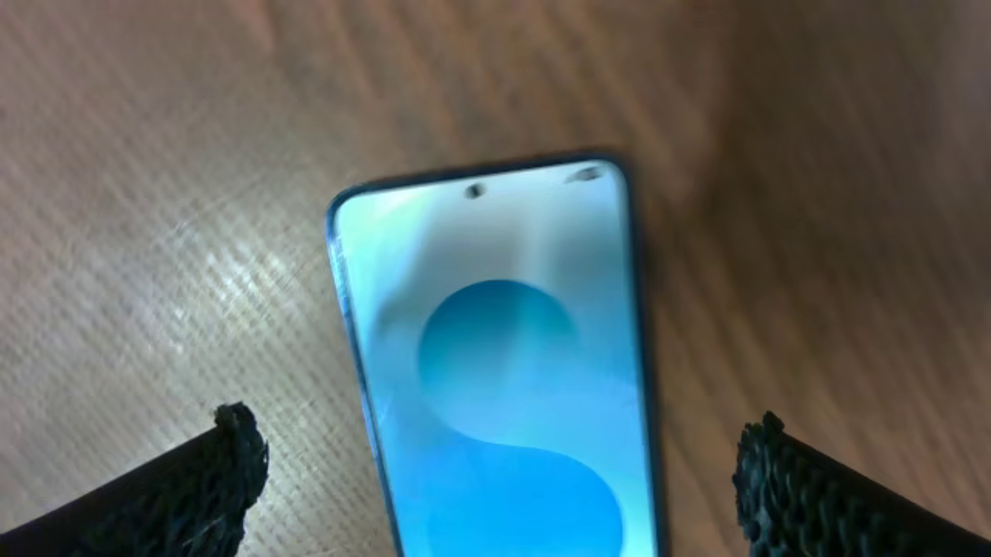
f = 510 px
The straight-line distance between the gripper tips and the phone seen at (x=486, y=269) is 5 centimetres.
